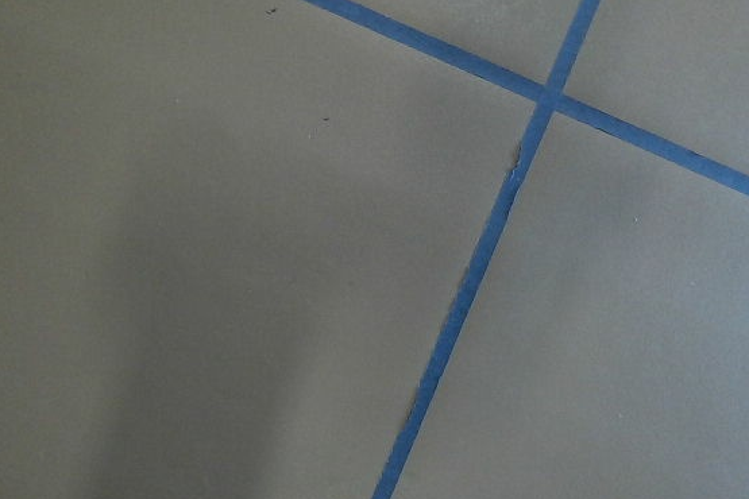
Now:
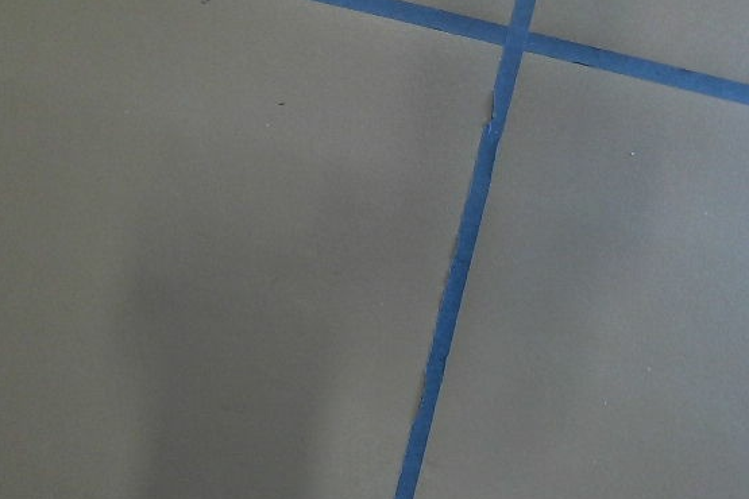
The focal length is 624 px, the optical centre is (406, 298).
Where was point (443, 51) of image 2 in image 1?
[481, 98]
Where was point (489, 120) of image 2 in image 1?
[513, 167]
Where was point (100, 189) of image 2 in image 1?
[140, 169]
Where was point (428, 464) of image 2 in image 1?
[406, 474]
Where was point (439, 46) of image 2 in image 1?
[478, 92]
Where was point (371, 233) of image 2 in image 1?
[389, 252]
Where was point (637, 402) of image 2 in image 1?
[605, 445]
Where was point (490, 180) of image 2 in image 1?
[505, 221]
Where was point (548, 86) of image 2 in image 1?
[571, 146]
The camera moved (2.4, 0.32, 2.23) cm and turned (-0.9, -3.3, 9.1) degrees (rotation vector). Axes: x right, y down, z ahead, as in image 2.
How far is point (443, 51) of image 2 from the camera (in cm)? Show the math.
In image 1: (481, 98)
Lens distortion: small
Corrected for the turn = (481, 98) rotated by (0.9, 3.3, -9.1) degrees = (484, 73)
Disparity in x = 484 - 443 = 41 px
Pixels from centre = 484 - 406 = 78 px
Depth = (focal length * move right - pixels from centre * move ahead) / disparity = (624 * 2.4 - 78 * 2.23) / 41 = (1497.6 - 173.94) / 41 = 1323.66 / 41 = 32.3 cm
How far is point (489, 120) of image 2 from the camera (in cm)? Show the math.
In image 1: (513, 167)
Lens distortion: small
Corrected for the turn = (513, 167) rotated by (0.9, 3.3, -9.1) degrees = (527, 137)
Disparity in x = 527 - 489 = 38 px
Pixels from centre = 527 - 406 = 121 px
Depth = (focal length * move right - pixels from centre * move ahead) / disparity = (624 * 2.4 - 121 * 2.23) / 38 = (1497.6 - 269.83) / 38 = 1227.77 / 38 = 32.3 cm
